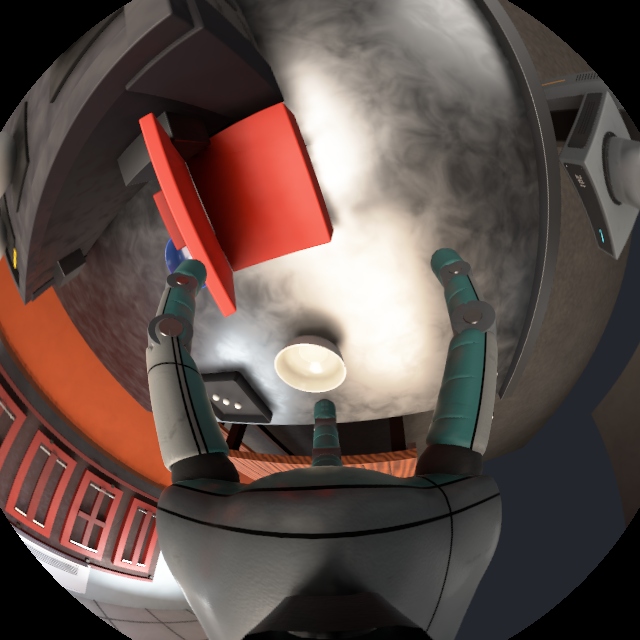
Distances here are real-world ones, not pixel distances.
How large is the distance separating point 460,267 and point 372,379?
418 millimetres

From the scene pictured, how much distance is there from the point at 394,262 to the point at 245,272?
23.8 centimetres

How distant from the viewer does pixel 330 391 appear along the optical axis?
0.512 m

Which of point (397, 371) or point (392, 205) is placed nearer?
point (392, 205)

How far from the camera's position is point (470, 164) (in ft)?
0.679

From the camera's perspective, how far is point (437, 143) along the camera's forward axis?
201mm

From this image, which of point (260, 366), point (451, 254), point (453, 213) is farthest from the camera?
point (260, 366)

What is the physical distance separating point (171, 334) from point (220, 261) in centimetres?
15.7

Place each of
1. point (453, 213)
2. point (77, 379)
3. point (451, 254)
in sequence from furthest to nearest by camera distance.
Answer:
point (77, 379), point (453, 213), point (451, 254)

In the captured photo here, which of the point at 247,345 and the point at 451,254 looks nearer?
the point at 451,254

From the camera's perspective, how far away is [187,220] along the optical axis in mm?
127

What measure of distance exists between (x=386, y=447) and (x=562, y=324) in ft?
8.528

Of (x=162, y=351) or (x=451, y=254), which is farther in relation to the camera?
(x=451, y=254)

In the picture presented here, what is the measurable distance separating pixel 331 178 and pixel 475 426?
302 mm

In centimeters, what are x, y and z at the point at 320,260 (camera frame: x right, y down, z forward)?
(0.1, -8.9, 32.7)

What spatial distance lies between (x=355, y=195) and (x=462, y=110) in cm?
21.4

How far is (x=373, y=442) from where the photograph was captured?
8.301 feet

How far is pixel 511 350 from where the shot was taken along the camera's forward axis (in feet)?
1.260

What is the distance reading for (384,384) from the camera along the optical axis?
0.479 m

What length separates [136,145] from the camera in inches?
4.87

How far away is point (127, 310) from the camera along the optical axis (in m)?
0.443

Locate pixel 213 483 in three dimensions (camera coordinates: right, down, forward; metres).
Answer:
(-0.023, 0.035, 0.035)

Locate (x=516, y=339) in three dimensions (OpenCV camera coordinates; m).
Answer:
(0.442, 0.044, 0.365)
